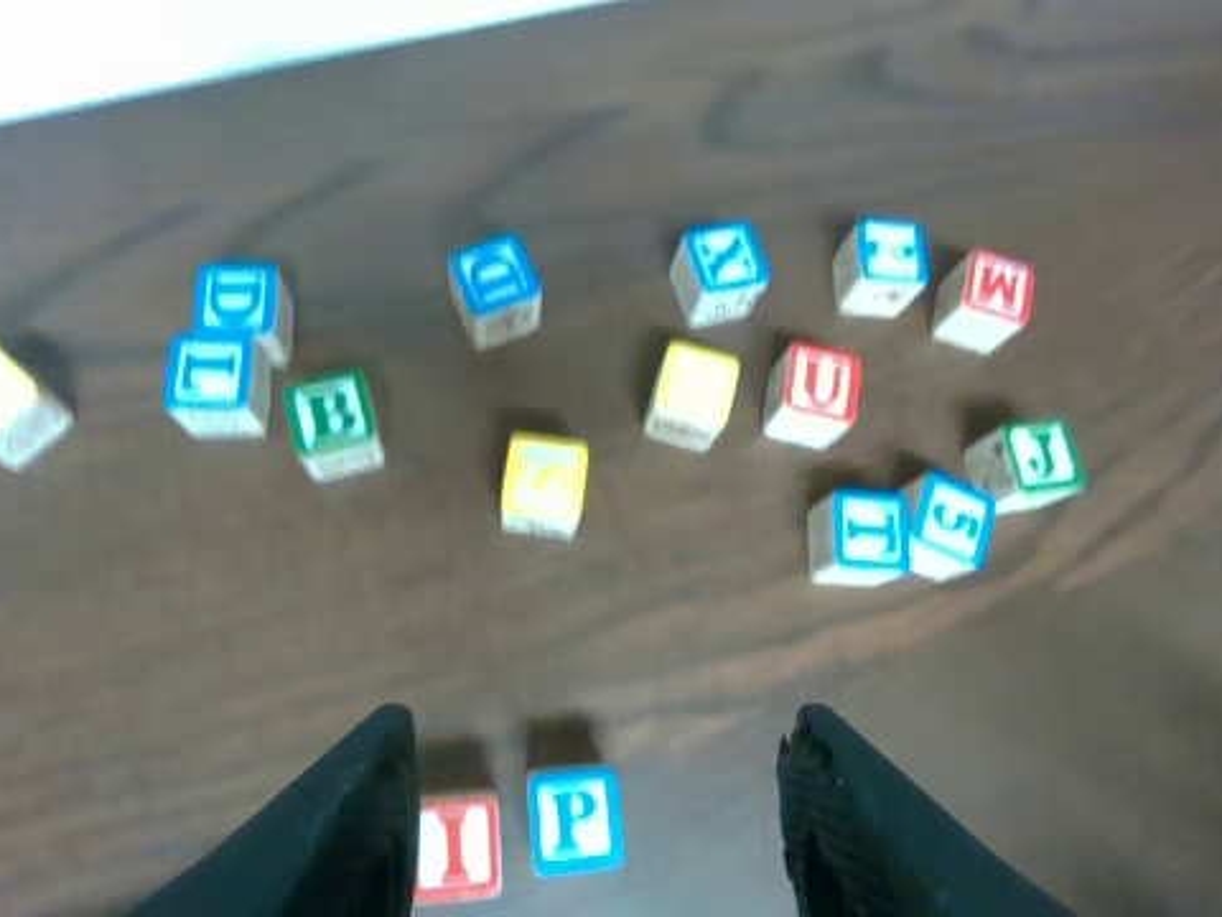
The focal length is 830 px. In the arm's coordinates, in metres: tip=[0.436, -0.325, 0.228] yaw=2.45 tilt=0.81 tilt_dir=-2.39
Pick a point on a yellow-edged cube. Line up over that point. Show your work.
Yellow-edged cube: at (8, 419)
Spot straight below the gripper: (507, 757)
Gap right in the image: about -0.187 m
Gap up in the image: about 0.113 m
Image right, in the arm's axes = (cos(yaw), sin(yaw)) = (cos(2.45), sin(2.45)) = (-0.770, 0.638)
Image up, in the arm's axes = (-sin(yaw), cos(yaw)) = (-0.638, -0.770)
Move = gap right * image right + gap up * image up = -0.187 * (-0.770, 0.638) + 0.113 * (-0.638, -0.770) = (0.072, -0.206) m
New position = tip + move = (0.436, -0.325) + (0.072, -0.206) = (0.508, -0.531) m
Length of the move = sqrt(0.072^2 + (-0.206)^2) = 0.218 m
Already lined up (within 0.02 m)? 0.218 >= 0.02, so no
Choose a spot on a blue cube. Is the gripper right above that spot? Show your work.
Blue cube: at (574, 798)
Spot straight below the gripper: (507, 757)
Gap right in the image: about 0.021 m
Gap up in the image: about -0.013 m
Image right, in the arm's axes = (cos(yaw), sin(yaw)) = (cos(2.45), sin(2.45)) = (-0.770, 0.638)
Image up, in the arm's axes = (-sin(yaw), cos(yaw)) = (-0.638, -0.770)
Move = gap right * image right + gap up * image up = 0.021 * (-0.770, 0.638) + (-0.013) * (-0.638, -0.770) = (-0.008, 0.023) m
New position = tip + move = (0.436, -0.325) + (-0.008, 0.023) = (0.428, -0.302) m
Length of the move = sqrt((-0.008)^2 + 0.023^2) = 0.024 m
Lined up (within 0.02 m)? 0.024 >= 0.02, so no
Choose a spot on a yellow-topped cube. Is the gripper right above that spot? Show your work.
Yellow-topped cube: at (546, 472)
Spot straight below the gripper: (507, 757)
Gap right in the image: about 0.009 m
Gap up in the image: about 0.101 m
Image right, in the arm's axes = (cos(yaw), sin(yaw)) = (cos(2.45), sin(2.45)) = (-0.770, 0.638)
Image up, in the arm's axes = (-sin(yaw), cos(yaw)) = (-0.638, -0.770)
Move = gap right * image right + gap up * image up = 0.009 * (-0.770, 0.638) + 0.101 * (-0.638, -0.770) = (-0.071, -0.072) m
New position = tip + move = (0.436, -0.325) + (-0.071, -0.072) = (0.365, -0.397) m
Length of the move = sqrt((-0.071)^2 + (-0.072)^2) = 0.101 m
Lined up (within 0.02 m)? 0.101 >= 0.02, so no
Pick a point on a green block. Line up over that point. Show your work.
Green block: at (329, 398)
Spot straight below the gripper: (507, 757)
Gap right in the image: about -0.073 m
Gap up in the image: about 0.126 m
Image right, in the arm's axes = (cos(yaw), sin(yaw)) = (cos(2.45), sin(2.45)) = (-0.770, 0.638)
Image up, in the arm's axes = (-sin(yaw), cos(yaw)) = (-0.638, -0.770)
Move = gap right * image right + gap up * image up = -0.073 * (-0.770, 0.638) + 0.126 * (-0.638, -0.770) = (-0.024, -0.144) m
New position = tip + move = (0.436, -0.325) + (-0.024, -0.144) = (0.412, -0.469) m
Length of the move = sqrt((-0.024)^2 + (-0.144)^2) = 0.146 m
Already lined up (within 0.02 m)? 0.146 >= 0.02, so no
